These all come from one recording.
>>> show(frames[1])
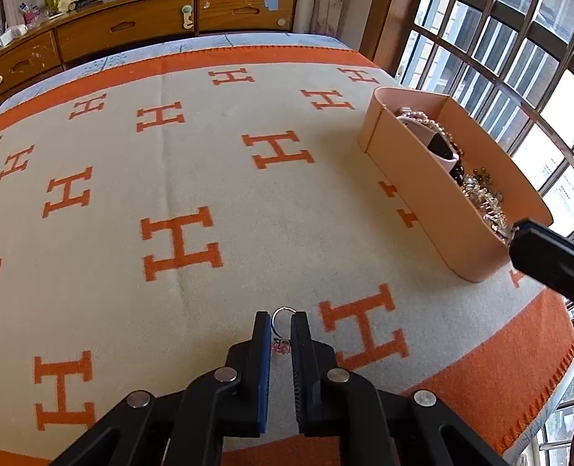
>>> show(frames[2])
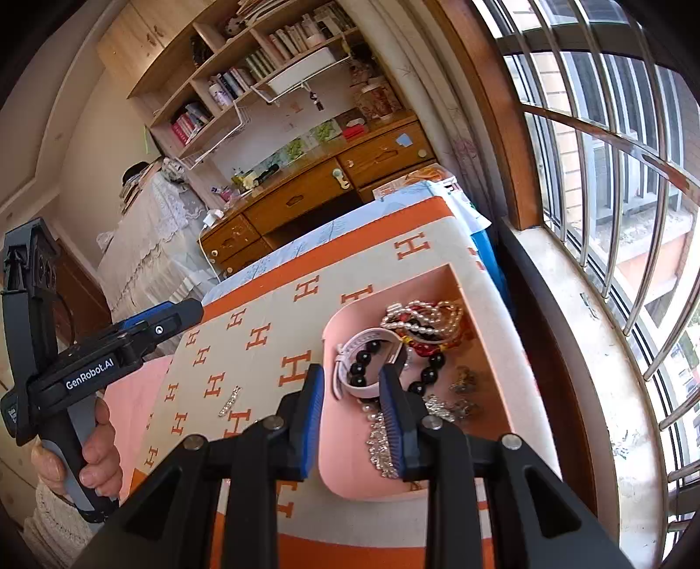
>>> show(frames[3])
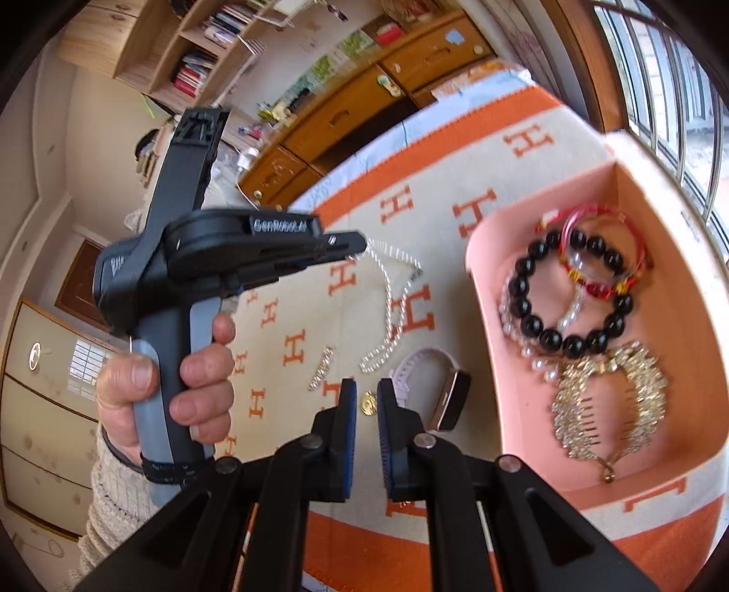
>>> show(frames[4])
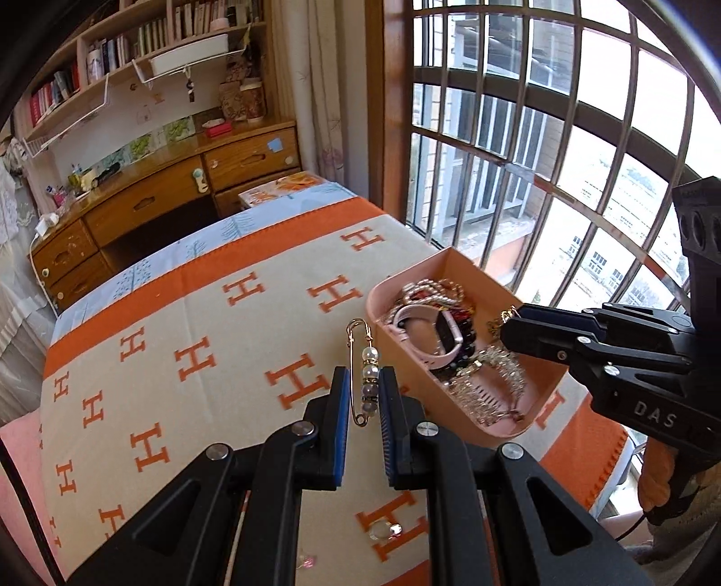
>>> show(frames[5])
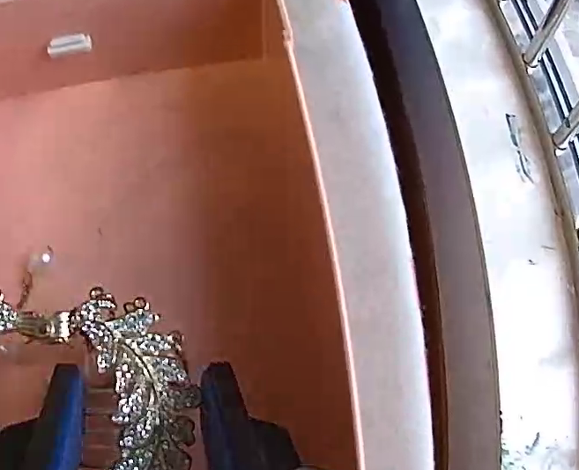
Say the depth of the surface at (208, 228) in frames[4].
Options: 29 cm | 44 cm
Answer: 44 cm
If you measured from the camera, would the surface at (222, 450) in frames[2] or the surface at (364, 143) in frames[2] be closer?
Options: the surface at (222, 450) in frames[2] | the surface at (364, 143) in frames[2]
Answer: the surface at (222, 450) in frames[2]
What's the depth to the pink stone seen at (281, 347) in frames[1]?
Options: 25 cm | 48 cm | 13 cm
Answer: 13 cm
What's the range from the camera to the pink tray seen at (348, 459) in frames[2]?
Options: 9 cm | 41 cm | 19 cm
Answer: 19 cm
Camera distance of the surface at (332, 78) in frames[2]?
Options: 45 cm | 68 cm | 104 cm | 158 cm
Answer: 104 cm
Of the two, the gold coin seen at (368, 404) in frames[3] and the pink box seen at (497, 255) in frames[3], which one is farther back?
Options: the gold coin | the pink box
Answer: the gold coin
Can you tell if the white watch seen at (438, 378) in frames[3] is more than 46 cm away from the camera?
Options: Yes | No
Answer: No
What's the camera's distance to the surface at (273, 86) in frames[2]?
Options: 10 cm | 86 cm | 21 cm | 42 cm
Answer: 86 cm
